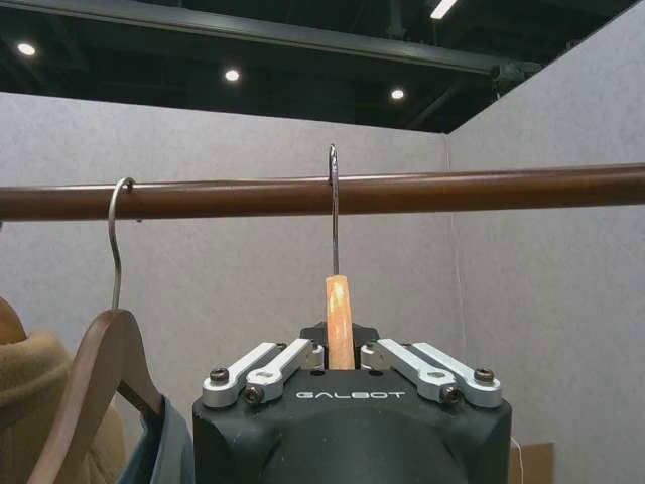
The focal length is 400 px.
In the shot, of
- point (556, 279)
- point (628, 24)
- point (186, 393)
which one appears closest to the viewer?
point (628, 24)

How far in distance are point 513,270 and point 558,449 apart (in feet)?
2.278

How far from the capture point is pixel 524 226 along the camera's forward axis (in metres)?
1.632

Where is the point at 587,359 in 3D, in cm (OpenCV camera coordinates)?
(92.8, 39.8, 134.8)

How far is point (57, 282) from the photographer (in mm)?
1661

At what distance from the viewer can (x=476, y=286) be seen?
76.53 inches

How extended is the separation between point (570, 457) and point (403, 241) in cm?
111.1

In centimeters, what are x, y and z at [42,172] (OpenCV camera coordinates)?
(-118.5, -30.8, 168.9)

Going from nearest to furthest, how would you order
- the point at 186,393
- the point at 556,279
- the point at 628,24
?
1. the point at 628,24
2. the point at 556,279
3. the point at 186,393

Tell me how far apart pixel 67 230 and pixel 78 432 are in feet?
5.859

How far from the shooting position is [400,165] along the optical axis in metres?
2.050

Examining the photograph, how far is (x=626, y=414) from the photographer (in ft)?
3.995

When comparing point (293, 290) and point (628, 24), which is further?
point (293, 290)

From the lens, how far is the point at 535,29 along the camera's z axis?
3714 millimetres

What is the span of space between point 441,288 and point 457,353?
33.5 cm

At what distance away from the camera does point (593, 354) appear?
132.7 cm

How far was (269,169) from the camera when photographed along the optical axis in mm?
1924

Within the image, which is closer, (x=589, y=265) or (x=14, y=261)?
(x=589, y=265)

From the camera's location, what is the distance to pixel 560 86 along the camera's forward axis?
4.790 ft

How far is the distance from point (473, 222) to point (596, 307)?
731 millimetres

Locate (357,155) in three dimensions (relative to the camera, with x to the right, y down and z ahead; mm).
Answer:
(200, -448, 2001)

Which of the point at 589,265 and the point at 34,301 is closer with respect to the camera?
the point at 589,265

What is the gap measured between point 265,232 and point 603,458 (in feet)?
5.031
